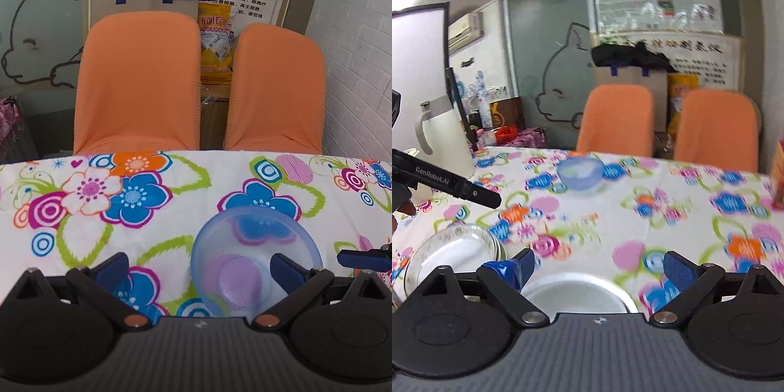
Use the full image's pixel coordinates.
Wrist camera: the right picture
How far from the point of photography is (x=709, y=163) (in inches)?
33.84

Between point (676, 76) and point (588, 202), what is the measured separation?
111.0 centimetres

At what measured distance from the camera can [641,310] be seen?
0.239 meters

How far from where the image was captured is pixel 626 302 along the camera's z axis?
0.706 ft

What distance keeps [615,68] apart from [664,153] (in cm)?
55.8

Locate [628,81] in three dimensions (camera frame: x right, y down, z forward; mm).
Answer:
(220, -646, 1139)

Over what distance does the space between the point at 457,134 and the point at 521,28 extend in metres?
1.499

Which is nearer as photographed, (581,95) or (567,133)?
(581,95)

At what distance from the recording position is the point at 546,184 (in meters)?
0.520

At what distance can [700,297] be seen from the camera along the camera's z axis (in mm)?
63

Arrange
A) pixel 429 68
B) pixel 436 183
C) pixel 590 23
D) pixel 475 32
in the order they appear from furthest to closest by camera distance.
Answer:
pixel 475 32, pixel 590 23, pixel 429 68, pixel 436 183

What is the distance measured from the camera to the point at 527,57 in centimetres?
155.1

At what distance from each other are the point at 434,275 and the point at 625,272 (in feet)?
0.839

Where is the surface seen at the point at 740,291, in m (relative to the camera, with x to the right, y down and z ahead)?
(0.053, 0.034, 0.061)

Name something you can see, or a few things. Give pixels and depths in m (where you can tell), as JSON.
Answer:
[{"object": "white bowl", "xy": [575, 291], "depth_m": 0.236}, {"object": "translucent blue bowl", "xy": [581, 172]}, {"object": "white kettle", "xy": [443, 135], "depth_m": 0.503}]

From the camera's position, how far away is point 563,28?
130.0 cm

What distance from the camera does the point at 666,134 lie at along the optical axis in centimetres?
116.3

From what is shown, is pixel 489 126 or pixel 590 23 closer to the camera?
pixel 590 23
